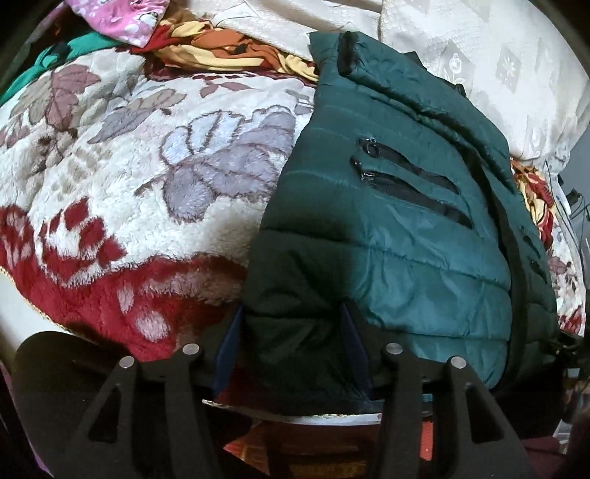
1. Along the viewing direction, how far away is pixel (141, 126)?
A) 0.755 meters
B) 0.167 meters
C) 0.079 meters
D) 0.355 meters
B) 0.167 meters
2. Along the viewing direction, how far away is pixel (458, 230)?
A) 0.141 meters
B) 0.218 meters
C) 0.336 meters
A) 0.141 meters
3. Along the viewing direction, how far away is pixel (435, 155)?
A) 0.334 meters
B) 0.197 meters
B) 0.197 meters
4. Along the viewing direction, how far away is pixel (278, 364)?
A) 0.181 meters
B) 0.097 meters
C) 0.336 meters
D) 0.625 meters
B) 0.097 meters
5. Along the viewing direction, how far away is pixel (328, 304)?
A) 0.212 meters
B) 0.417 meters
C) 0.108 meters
C) 0.108 meters
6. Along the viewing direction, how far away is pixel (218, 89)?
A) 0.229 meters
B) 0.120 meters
A) 0.229 meters
